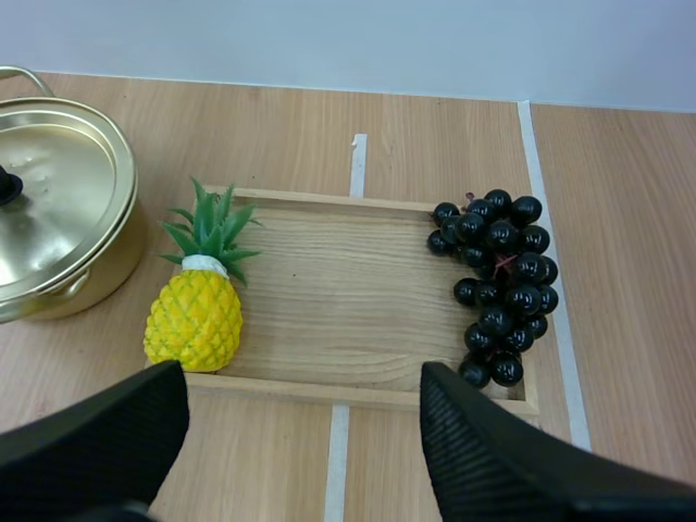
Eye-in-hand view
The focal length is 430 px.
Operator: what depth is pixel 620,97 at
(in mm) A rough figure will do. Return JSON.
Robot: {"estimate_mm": 418}
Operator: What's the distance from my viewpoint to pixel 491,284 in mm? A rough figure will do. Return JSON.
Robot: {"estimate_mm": 287}
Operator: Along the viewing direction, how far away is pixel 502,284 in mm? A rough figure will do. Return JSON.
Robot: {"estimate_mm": 287}
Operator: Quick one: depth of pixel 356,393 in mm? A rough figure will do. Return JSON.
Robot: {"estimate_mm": 280}
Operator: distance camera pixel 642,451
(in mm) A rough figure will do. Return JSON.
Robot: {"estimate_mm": 284}
